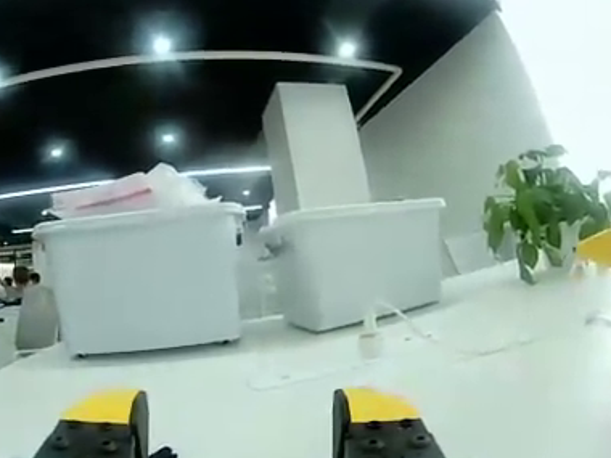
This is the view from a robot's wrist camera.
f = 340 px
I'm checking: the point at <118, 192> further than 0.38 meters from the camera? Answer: Yep.
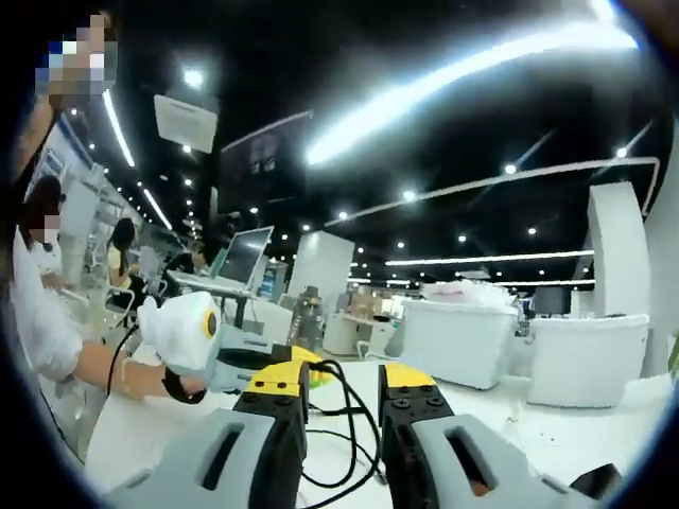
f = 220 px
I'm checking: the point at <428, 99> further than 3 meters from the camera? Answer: Nope.
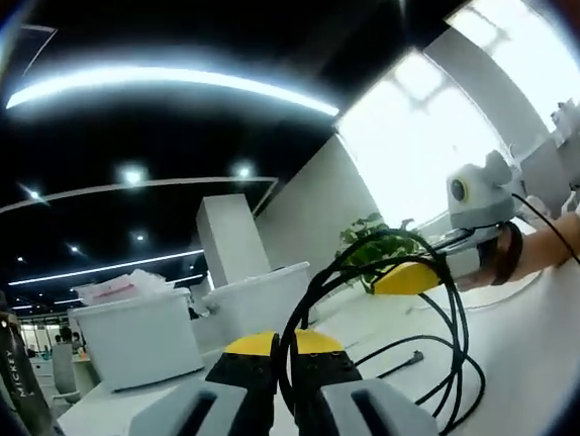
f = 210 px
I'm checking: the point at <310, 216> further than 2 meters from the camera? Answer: Yep.
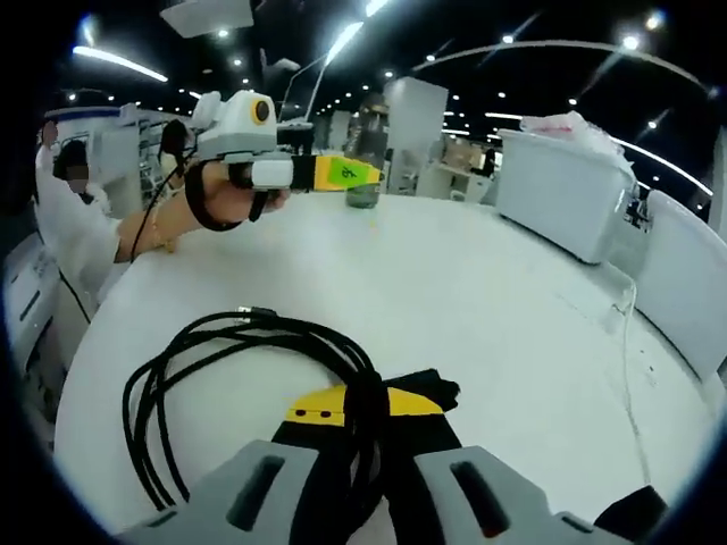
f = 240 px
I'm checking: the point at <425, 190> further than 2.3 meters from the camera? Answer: Yep.
